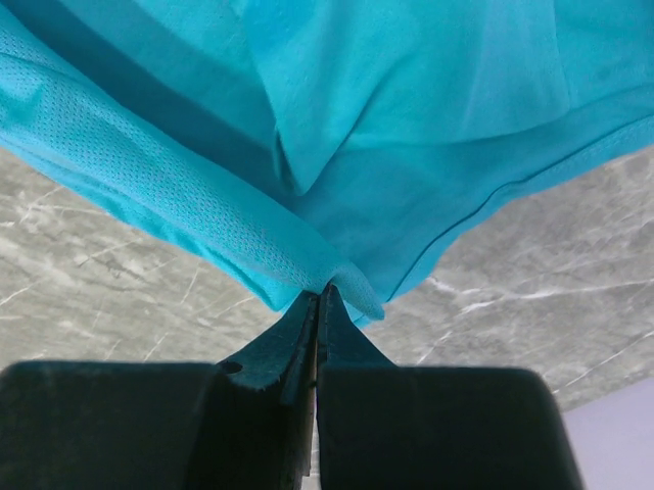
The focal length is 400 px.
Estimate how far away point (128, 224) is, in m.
0.208
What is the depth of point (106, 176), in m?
0.153
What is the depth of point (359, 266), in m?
0.220
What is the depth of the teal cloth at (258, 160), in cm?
18.4
